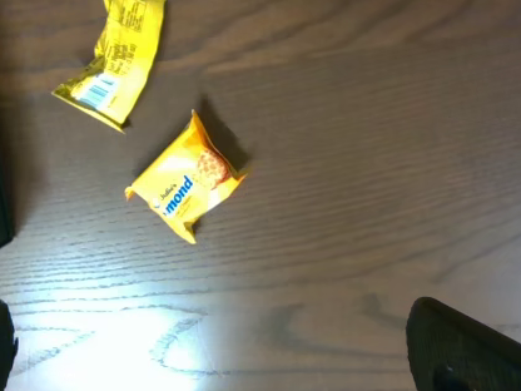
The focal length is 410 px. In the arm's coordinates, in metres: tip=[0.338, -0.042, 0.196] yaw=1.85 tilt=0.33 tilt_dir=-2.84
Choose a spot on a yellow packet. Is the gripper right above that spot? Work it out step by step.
Yellow packet: at (189, 181)
Going straight down, the gripper lands at: (207, 206)
Gap right in the image ≈ -0.012 m
Gap up in the image ≈ 0.018 m
Image right, in the arm's axes = (cos(yaw), sin(yaw)) = (cos(1.85), sin(1.85)) = (-0.276, 0.961)
Image up, in the arm's axes = (-sin(yaw), cos(yaw)) = (-0.961, -0.276)
Move = gap right × image right + gap up × image up = -0.012 × (-0.276, 0.961) + 0.018 × (-0.961, -0.276) = (-0.014, -0.017) m
Target = tip + move = (0.338, -0.042) + (-0.014, -0.017) = (0.324, -0.059) m
Distance to move = √((-0.014)² + (-0.017)²) = 0.022 m
Lined up (within 0.02 m)? 0.022 ≥ 0.02, so no
